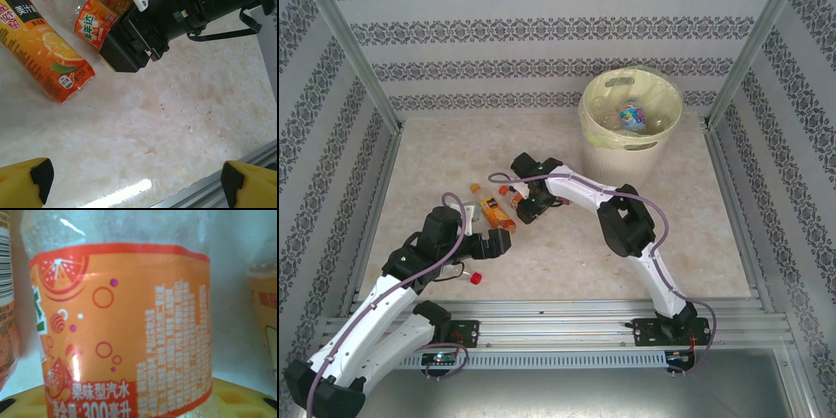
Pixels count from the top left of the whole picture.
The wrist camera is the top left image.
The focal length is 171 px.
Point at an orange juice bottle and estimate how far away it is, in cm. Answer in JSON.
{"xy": [47, 52], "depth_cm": 18.0}
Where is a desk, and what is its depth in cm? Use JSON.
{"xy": [173, 130], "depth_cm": 32.6}
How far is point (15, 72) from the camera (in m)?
0.21
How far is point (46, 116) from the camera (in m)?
0.22
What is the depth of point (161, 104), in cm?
32.4
